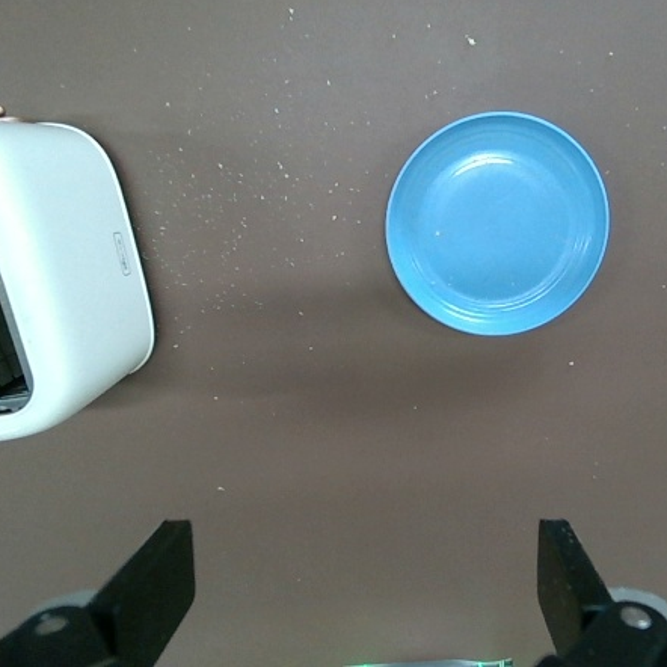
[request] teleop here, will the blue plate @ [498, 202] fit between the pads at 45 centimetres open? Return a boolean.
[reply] True
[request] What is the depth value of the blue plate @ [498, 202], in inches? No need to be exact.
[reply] Approximately 21 inches
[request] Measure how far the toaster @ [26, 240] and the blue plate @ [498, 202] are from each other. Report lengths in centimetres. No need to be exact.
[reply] Approximately 37 centimetres
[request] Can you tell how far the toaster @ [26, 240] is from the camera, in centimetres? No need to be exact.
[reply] Approximately 38 centimetres
